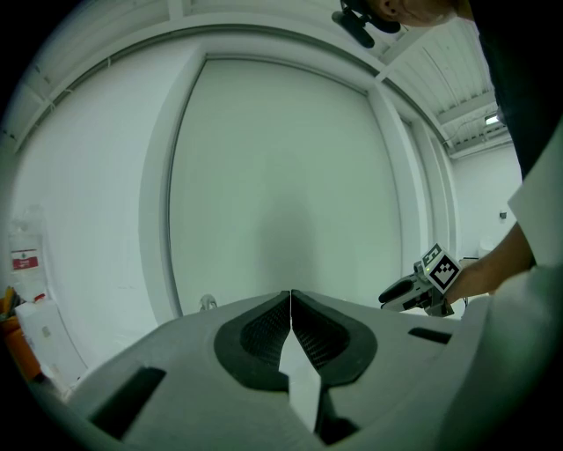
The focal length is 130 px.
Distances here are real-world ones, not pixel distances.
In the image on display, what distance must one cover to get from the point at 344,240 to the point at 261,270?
1.563 ft

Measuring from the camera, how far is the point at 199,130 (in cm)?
52.2

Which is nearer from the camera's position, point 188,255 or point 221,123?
point 188,255

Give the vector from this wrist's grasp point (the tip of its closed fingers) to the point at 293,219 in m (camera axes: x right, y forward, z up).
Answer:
(0.039, 0.520, 0.078)

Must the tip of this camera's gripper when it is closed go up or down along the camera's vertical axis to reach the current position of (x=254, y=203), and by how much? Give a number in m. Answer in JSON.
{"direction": "up", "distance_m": 0.148}

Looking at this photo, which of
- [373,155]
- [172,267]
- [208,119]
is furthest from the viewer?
[373,155]

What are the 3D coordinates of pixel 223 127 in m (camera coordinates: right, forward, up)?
(-0.309, 0.556, 0.500)

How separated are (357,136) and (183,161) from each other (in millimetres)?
1127

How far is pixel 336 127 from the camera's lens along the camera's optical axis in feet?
2.49

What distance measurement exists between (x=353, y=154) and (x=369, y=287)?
2.968 feet

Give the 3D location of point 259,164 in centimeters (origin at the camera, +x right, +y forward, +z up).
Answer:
(-11.3, 60.0, 29.1)

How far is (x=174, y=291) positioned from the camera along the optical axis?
0.46 m

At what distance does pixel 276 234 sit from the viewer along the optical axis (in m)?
0.60

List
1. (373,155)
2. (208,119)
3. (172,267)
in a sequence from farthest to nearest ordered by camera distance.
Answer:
(373,155), (208,119), (172,267)

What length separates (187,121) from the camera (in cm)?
50.4

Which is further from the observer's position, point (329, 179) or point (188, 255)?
point (329, 179)

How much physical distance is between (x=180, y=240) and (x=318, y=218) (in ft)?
2.15

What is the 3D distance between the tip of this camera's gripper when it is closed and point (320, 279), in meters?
0.62

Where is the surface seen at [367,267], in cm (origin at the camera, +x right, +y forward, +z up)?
(54.0, 75.6, -27.4)

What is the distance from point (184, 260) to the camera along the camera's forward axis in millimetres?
487

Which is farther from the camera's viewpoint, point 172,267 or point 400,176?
point 400,176

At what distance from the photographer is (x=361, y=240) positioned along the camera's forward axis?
0.75 metres

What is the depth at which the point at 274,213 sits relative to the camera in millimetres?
606

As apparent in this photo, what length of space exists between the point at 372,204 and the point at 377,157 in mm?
438

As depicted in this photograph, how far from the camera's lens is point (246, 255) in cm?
56.2

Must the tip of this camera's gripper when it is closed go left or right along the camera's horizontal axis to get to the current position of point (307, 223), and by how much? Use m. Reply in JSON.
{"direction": "right", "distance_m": 0.110}

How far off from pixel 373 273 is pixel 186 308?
1096 millimetres
